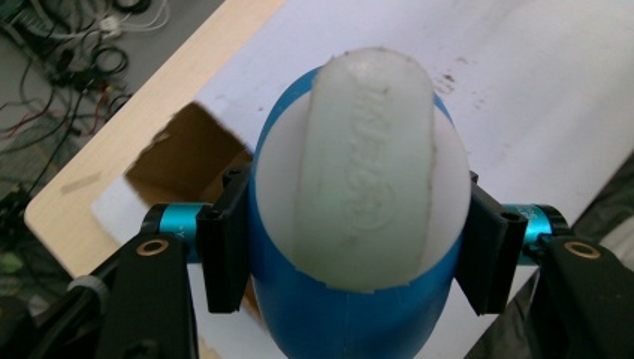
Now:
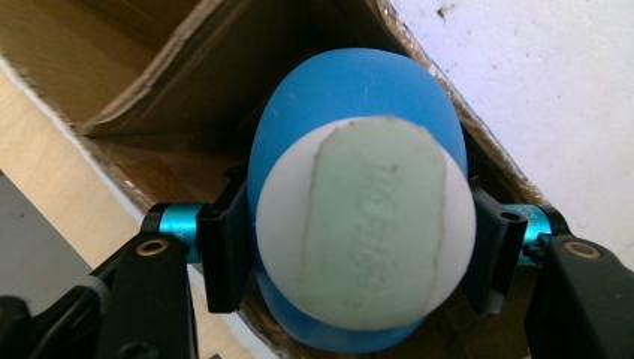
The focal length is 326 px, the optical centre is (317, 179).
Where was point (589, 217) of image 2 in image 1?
hidden
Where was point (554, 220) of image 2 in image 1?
on the gripper
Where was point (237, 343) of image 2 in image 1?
out of view
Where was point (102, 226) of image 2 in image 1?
hidden
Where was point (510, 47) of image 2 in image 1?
hidden
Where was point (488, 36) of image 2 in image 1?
hidden
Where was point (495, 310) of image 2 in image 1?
on the gripper
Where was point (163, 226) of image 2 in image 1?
on the gripper
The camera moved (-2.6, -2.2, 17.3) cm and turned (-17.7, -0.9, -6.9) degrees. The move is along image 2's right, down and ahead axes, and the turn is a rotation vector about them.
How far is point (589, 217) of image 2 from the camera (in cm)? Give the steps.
In image 1: hidden, so can't triangulate
Estimated depth ≈ 25.0 cm
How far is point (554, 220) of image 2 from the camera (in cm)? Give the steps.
In image 1: it moves with the camera, so can't triangulate
Estimated depth ≈ 8.1 cm
